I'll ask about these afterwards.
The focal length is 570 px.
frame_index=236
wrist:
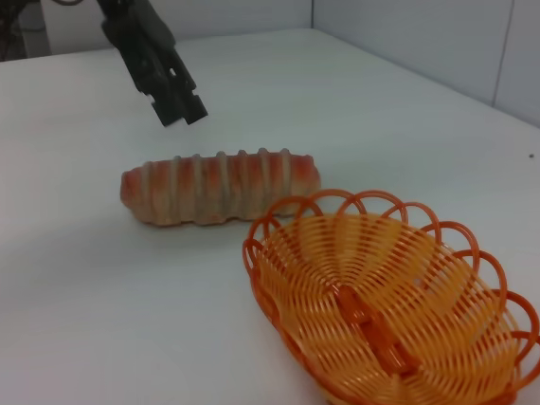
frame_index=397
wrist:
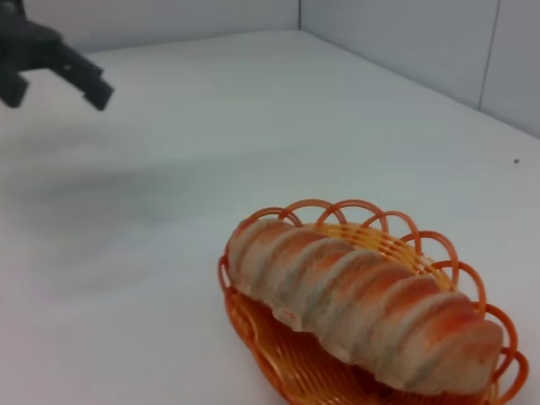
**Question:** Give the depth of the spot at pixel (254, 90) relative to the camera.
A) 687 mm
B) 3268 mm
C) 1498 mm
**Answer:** A

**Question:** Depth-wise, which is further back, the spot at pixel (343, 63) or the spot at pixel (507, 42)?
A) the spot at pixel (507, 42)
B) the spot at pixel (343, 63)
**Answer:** B

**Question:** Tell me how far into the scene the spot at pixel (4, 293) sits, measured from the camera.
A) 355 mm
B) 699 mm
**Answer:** A

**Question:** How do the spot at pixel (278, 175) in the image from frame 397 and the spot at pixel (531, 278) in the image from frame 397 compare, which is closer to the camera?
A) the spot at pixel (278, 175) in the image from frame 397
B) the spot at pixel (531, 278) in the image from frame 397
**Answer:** B

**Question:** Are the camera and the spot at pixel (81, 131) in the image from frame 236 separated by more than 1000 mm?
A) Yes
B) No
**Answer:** B

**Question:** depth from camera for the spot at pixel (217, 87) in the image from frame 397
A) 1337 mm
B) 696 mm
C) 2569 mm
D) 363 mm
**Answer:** B

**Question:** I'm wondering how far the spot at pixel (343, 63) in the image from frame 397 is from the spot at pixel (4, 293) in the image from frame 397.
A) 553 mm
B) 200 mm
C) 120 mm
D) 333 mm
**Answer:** A

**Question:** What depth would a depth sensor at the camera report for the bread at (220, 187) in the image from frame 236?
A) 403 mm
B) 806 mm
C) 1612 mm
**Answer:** A

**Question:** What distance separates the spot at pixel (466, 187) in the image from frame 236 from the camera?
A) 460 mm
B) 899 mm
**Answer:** A

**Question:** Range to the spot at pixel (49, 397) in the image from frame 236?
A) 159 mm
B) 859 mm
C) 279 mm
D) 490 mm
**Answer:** C

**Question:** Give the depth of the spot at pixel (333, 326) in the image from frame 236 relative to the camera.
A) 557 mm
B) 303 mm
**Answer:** B

